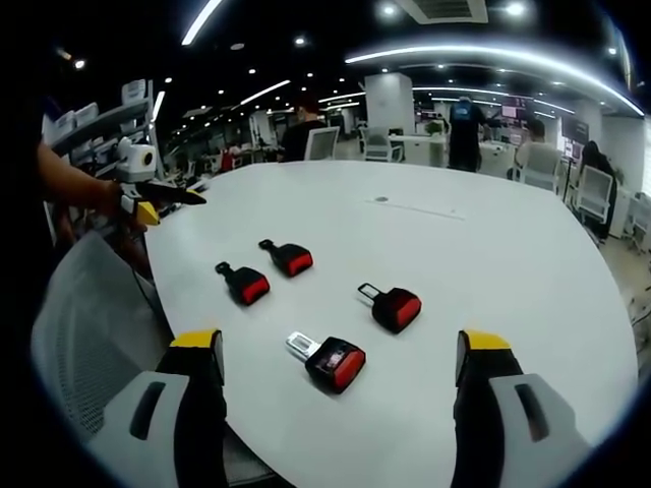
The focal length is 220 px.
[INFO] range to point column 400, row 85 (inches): 159.1
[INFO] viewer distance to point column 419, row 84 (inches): 173.9
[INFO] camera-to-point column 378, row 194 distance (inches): 27.0
